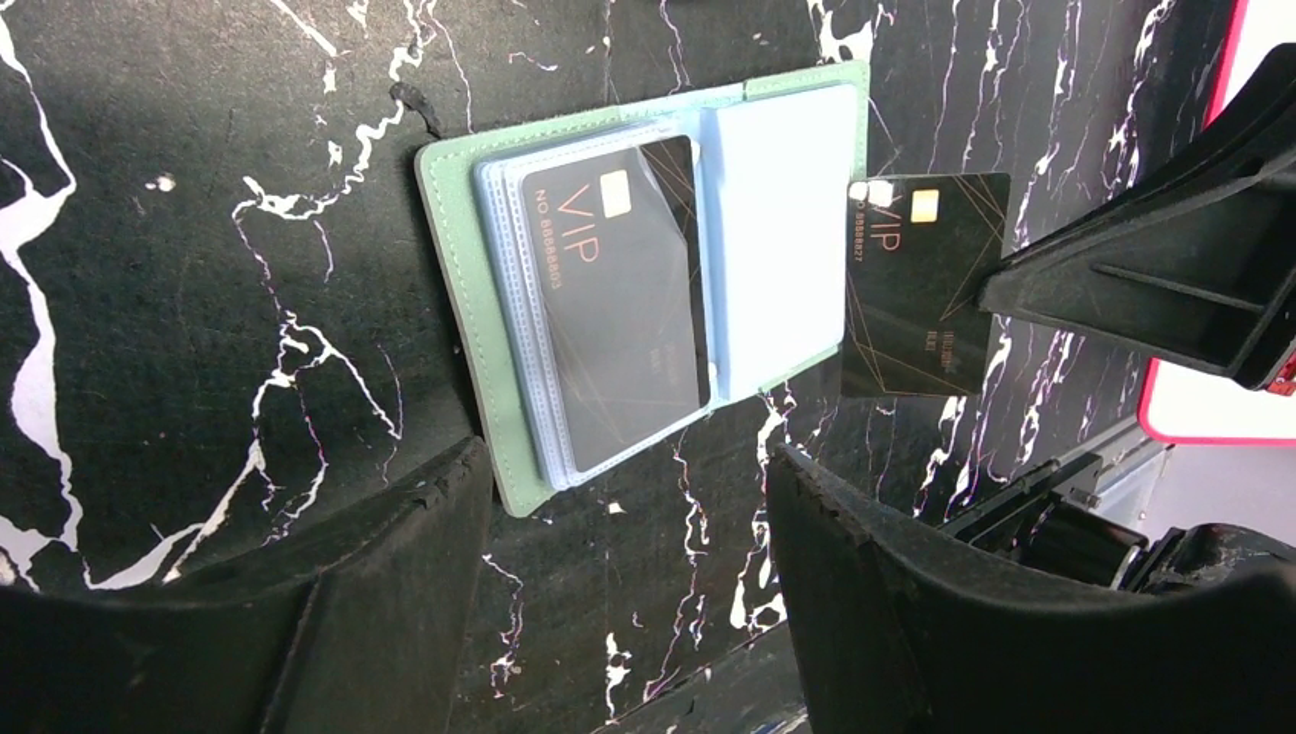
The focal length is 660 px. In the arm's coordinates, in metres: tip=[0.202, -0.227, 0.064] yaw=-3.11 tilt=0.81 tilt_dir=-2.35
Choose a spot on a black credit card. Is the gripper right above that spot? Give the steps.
Black credit card: pixel (609, 202)
Spot straight below the gripper: (543, 401)
Gap right in the picture: about 0.021 m
Gap up in the picture: about 0.050 m
Picture right, in the arm's axes = (cos(yaw), sin(yaw)) = (cos(-3.11), sin(-3.11)) = (-1.000, -0.032)
Picture up, in the arm's axes = (-sin(yaw), cos(yaw)) = (0.032, -1.000)
Move = gap right * picture right + gap up * picture up = 0.021 * (-1.000, -0.032) + 0.050 * (0.032, -1.000) = (-0.019, -0.051) m
Goal = tip + move = (0.202, -0.227) + (-0.019, -0.051) = (0.183, -0.278) m
Distance to move = sqrt((-0.019)^2 + (-0.051)^2) = 0.054 m
Lined up (within 0.02 m)? 0.054 >= 0.02, so no
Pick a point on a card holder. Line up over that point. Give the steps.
Card holder: pixel (767, 130)
Spot straight below the gripper: (543, 401)
Gap right in the picture: about 0.079 m
Gap up in the picture: about 0.069 m
Picture right, in the arm's axes = (cos(yaw), sin(yaw)) = (cos(-3.11), sin(-3.11)) = (-1.000, -0.032)
Picture up, in the arm's axes = (-sin(yaw), cos(yaw)) = (0.032, -1.000)
Move = gap right * picture right + gap up * picture up = 0.079 * (-1.000, -0.032) + 0.069 * (0.032, -1.000) = (-0.077, -0.072) m
Goal = tip + move = (0.202, -0.227) + (-0.077, -0.072) = (0.125, -0.299) m
Distance to move = sqrt((-0.077)^2 + (-0.072)^2) = 0.105 m
Lined up already (within 0.02 m)? 0.105 >= 0.02, so no
